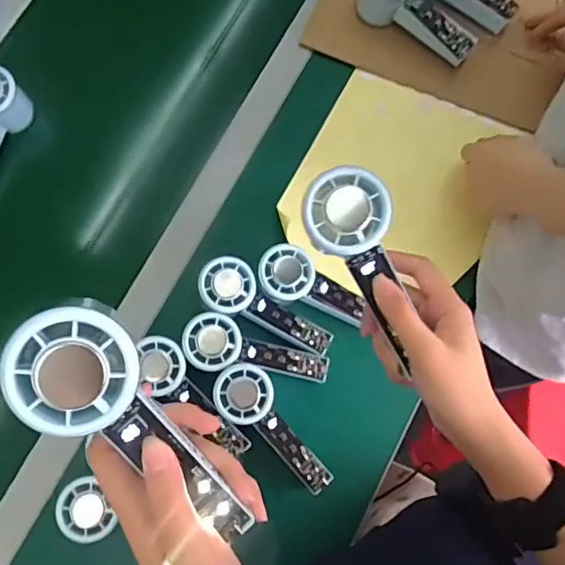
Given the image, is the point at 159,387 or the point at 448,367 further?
the point at 159,387

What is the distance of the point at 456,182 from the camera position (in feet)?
1.974

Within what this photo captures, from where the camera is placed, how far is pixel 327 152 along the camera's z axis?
2.066 ft

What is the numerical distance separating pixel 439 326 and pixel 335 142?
1.094 ft

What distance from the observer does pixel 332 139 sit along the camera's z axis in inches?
24.83

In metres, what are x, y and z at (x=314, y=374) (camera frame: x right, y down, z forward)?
(0.033, 0.097, 0.546)

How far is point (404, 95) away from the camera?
2.097 ft

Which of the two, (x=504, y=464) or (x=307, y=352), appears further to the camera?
(x=307, y=352)

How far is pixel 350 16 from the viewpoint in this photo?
0.663 metres

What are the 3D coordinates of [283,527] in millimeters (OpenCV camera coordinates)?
(0, 236, 499)

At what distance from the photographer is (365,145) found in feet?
2.080

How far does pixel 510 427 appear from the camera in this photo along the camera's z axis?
0.345 metres

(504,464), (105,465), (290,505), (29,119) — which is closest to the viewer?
(105,465)

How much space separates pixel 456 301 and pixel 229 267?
243 millimetres

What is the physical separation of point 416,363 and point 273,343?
21.5 centimetres

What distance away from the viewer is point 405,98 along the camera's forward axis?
63.8cm

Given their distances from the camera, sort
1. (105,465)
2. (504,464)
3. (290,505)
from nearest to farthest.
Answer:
(105,465) → (504,464) → (290,505)

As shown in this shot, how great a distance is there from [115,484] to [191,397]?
0.852 ft

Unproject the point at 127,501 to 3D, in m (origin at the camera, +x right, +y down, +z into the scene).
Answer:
(-0.078, 0.110, 0.255)

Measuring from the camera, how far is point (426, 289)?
0.379 metres

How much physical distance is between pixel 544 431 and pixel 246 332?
604 mm

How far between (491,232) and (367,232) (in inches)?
10.86

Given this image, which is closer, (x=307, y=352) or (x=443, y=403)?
(x=443, y=403)
